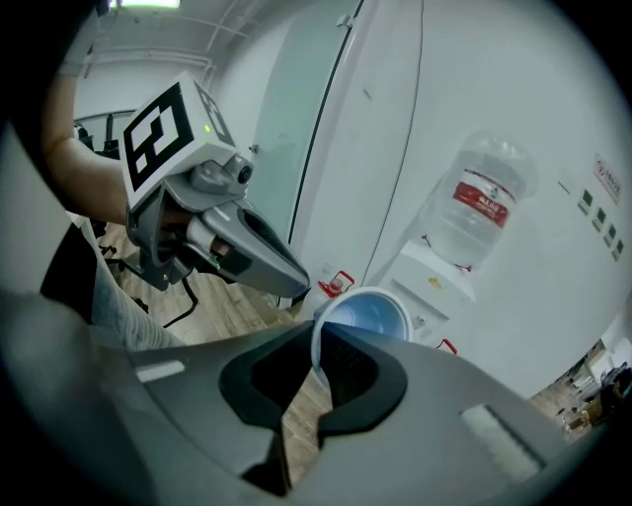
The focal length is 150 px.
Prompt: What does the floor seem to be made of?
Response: The floor seems to be made of wood or wood-look planks.

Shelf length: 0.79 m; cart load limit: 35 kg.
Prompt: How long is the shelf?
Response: The shelf is 0.79 m long.

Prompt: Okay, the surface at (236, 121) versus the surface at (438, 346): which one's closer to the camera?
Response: The surface at (438, 346).

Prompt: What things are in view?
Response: In view are a cup held in a gripper, another hand-held gripper with a black and white marker, a person's arm, a water dispenser with a large bottle, a glass door and a wood-look floor.

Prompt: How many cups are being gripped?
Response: One cup is being gripped.

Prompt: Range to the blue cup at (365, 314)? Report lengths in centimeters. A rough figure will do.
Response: Approximately 13 centimetres.

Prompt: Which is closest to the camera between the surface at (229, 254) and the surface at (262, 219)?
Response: The surface at (229, 254).

